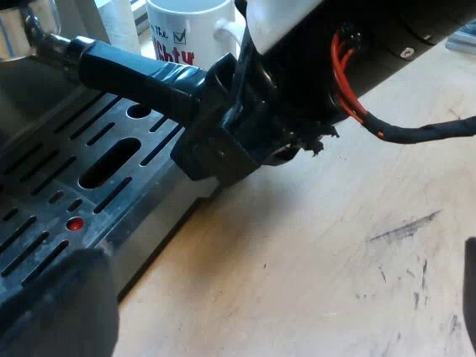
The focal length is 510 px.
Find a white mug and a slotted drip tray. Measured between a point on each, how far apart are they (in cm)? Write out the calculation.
White mug: at (189, 16), depth ≈ 44.5 cm
Slotted drip tray: at (50, 197), depth ≈ 34.0 cm
Offset across the image ≈ 16.8 cm
Depth offset = 44.5 − 34.0 = 10.5 cm
Total distance = √(offset across the image² + depth offset²) = √(16.8² + 10.5²) = 19.8 cm
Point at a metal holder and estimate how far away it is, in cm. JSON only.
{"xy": [21, 24], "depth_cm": 27.4}
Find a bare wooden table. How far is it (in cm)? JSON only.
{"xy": [336, 247], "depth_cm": 38.4}
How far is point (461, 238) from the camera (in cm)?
39.2
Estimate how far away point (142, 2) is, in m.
0.595
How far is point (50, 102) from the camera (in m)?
0.398
